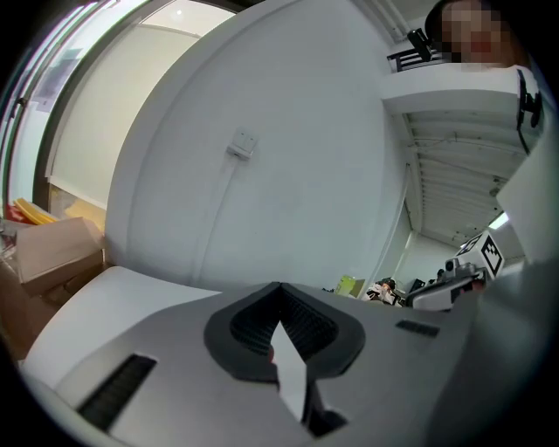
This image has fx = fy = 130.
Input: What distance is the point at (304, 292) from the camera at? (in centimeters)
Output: 8.9
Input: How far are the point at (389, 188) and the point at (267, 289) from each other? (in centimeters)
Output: 161.4
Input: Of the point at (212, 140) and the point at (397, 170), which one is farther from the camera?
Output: point at (397, 170)
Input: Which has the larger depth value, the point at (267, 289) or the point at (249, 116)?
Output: point at (249, 116)
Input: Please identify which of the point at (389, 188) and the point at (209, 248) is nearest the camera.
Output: point at (209, 248)
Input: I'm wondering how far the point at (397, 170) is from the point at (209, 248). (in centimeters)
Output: 199.1
